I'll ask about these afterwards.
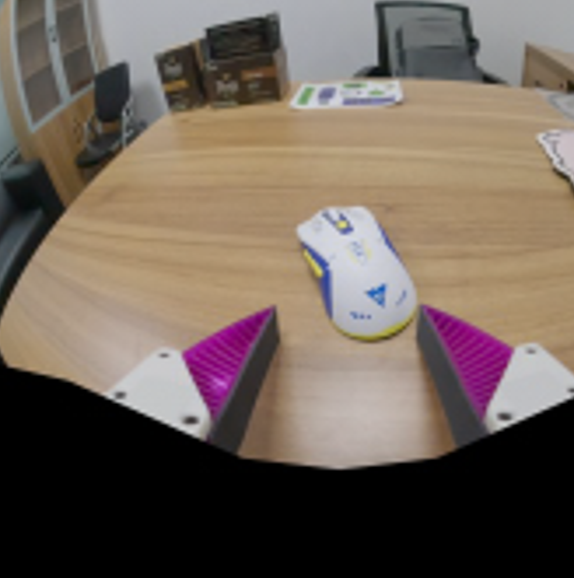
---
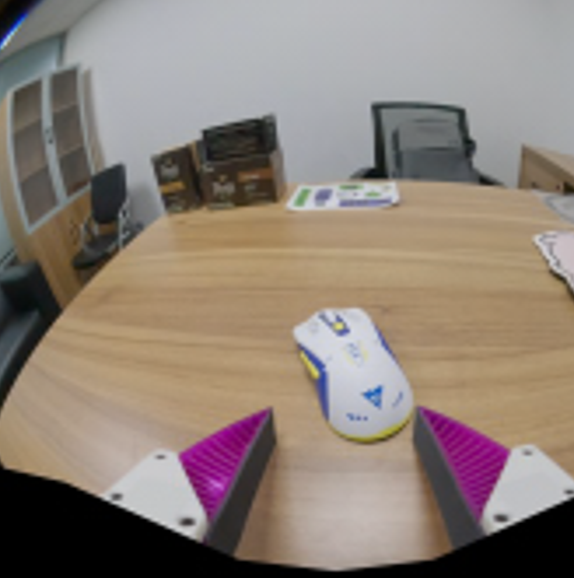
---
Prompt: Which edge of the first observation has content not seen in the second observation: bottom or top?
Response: bottom

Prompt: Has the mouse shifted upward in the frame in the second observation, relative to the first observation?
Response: no

